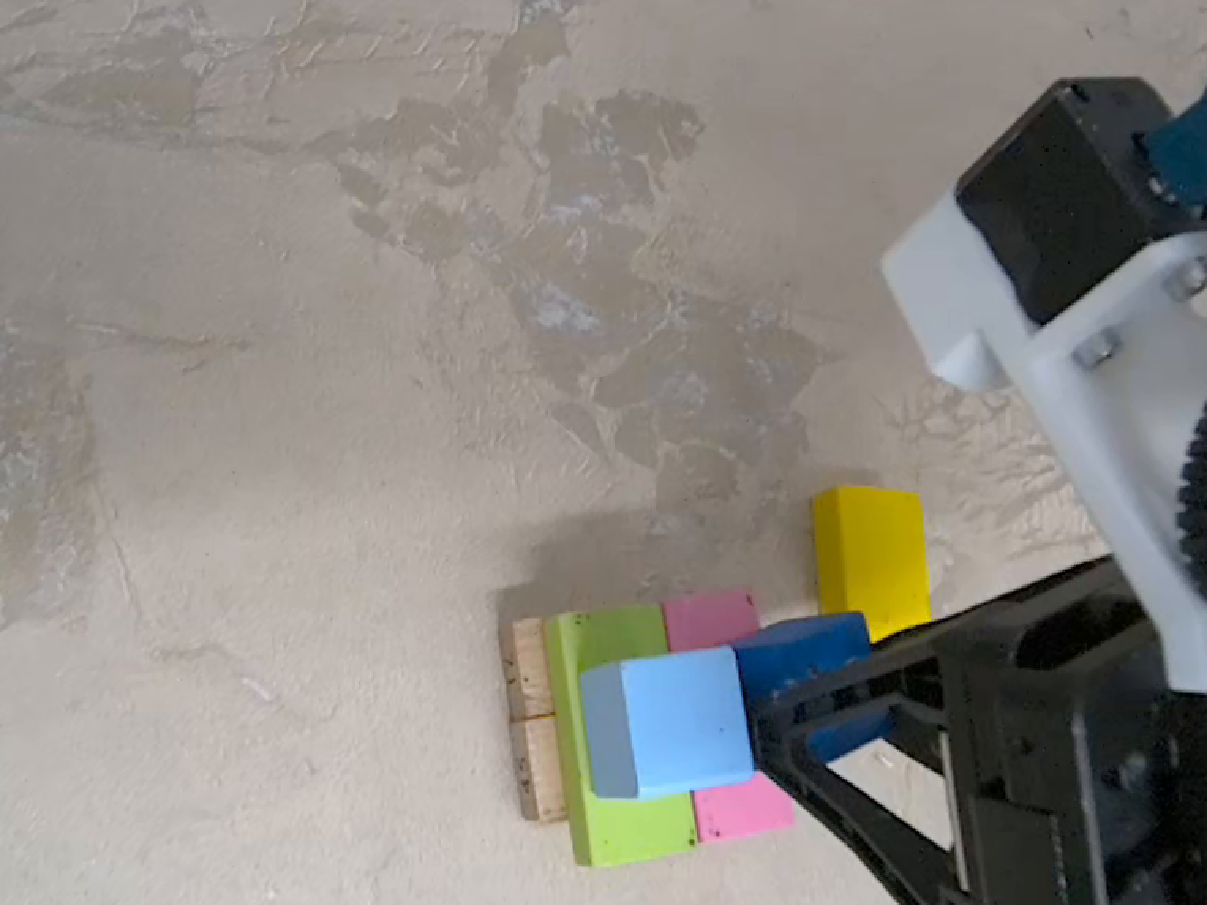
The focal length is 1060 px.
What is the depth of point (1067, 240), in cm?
16.9
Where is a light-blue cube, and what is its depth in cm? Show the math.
Pixel: (662, 709)
Edge pixels: (584, 739), (745, 713)
Size in pixels = √((745 - 584)² + (739 - 713)²) = 163 px
Actual size ≈ 3.8 cm
Depth = focal length · actual size / size in pixels = 1060 · 3.8 / 163 = 24.7 cm
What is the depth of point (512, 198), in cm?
33.4
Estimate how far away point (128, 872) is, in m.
0.258
